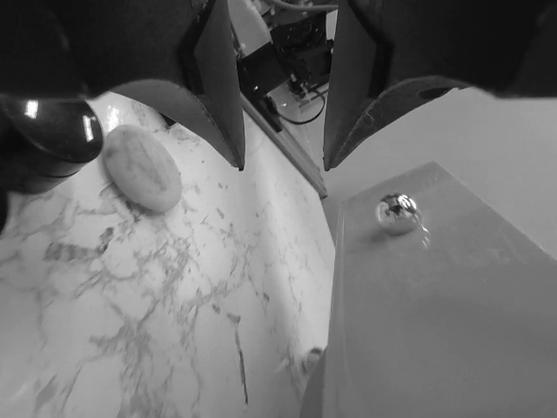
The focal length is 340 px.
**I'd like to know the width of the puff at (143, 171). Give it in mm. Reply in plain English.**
The puff at (143, 171) is approximately 59 mm in width.

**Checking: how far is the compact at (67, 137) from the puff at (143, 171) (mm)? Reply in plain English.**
The actual distance between the compact at (67, 137) and the puff at (143, 171) is close to 67 mm.

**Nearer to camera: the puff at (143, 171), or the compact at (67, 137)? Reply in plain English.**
The puff at (143, 171) and the compact at (67, 137) differ in depth, and the closer of them is the compact.

